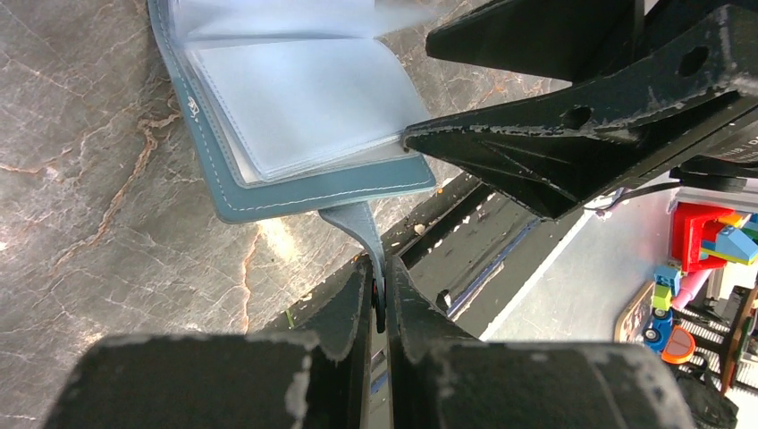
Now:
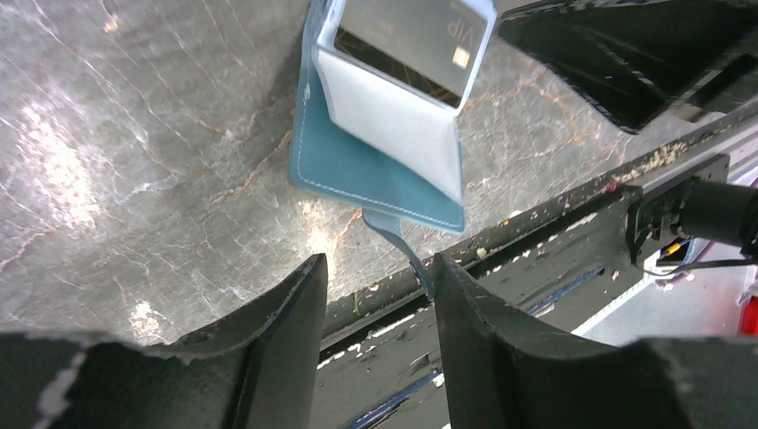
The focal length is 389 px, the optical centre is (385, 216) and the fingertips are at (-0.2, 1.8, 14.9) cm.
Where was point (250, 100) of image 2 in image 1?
[70, 121]
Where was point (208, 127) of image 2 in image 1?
[16, 170]
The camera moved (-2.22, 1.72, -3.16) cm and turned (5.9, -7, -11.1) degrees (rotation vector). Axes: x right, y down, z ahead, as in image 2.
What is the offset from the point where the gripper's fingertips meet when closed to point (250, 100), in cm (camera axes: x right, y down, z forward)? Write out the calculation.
Match in image 1: (70, 121)
Lens distortion: small
Without the rotation = (70, 121) rotated by (-5.9, 7, 11.1) degrees = (165, 120)
Parallax in x = 165 − 250 = -85 px
Pixels from centre = 165 − 385 = -220 px
Depth = (focal length × move right − pixels from centre × move ahead) ÷ parallax = (389 × (-2.22) − (-220) × (-3.16)) ÷ (-85) = (-863.58 − 695.2) ÷ (-85) = -1558.78 ÷ (-85) = 18.3 cm
Right of the camera = (x − centre x) × depth ÷ focal length = (250 − 385) × 18.3 ÷ 389 = -6.4 cm
Down from the camera = (y − centre y) × depth ÷ focal length = (100 − 216) × 18.3 ÷ 389 = -5.5 cm
From the fingertips = (right, down, depth) − fingertips = (-6.4, -5.5, 18.3) − (-0.2, 1.8, 14.9) = (-6.2, -7.3, 3.4) cm
Between the fingers? no
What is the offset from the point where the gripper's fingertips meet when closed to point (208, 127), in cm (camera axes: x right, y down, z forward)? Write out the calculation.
Match in image 1: (16, 170)
Lens distortion: small
Without the rotation = (16, 170) rotated by (-5.9, 7, 11.1) degrees = (111, 154)
Parallax in x = 111 − 208 = -97 px
Pixels from centre = 111 − 385 = -274 px
Depth = (focal length × move right − pixels from centre × move ahead) ÷ parallax = (389 × (-2.22) − (-274) × (-3.16)) ÷ (-97) = (-863.58 − 865.84) ÷ (-97) = -1729.42 ÷ (-97) = 17.8 cm
Right of the camera = (x − centre x) × depth ÷ focal length = (208 − 385) × 17.8 ÷ 389 = -8.1 cm
Down from the camera = (y − centre y) × depth ÷ focal length = (127 − 216) × 17.8 ÷ 389 = -4.1 cm
From the fingertips = (right, down, depth) − fingertips = (-8.1, -4.1, 17.8) − (-0.2, 1.8, 14.9) = (-7.9, -5.9, 2.9) cm
Between the fingers? no
